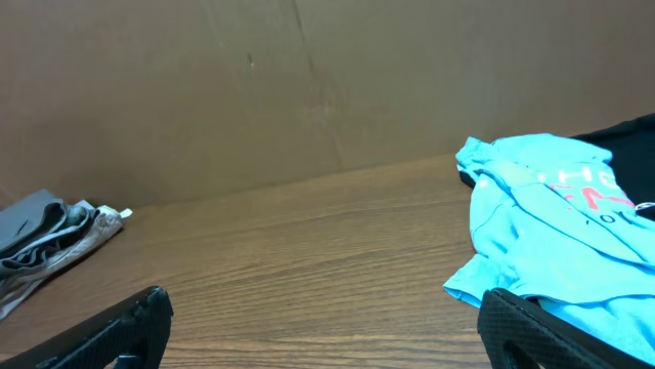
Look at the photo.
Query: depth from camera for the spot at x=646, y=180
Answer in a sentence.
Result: Looking through the camera, the spot at x=646, y=180 is about 14.3 in away.
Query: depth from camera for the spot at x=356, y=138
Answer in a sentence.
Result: Looking through the camera, the spot at x=356, y=138 is about 24.0 in away.
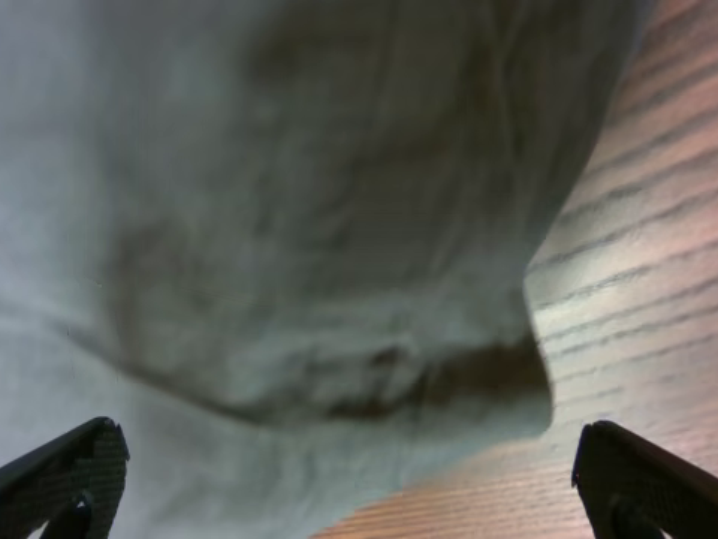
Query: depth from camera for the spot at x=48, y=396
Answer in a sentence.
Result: Looking through the camera, the spot at x=48, y=396 is about 6.4 in away.
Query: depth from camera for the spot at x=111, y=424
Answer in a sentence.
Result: Looking through the camera, the spot at x=111, y=424 is about 3.5 in away.
